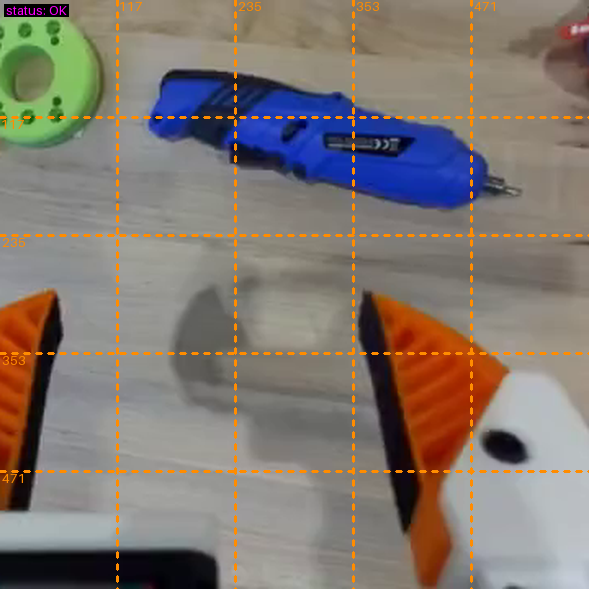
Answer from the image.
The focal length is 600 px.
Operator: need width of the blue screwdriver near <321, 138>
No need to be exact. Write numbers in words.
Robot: Five centimetres.
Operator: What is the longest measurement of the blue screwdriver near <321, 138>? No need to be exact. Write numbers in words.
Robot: Twenty-two centimetres.
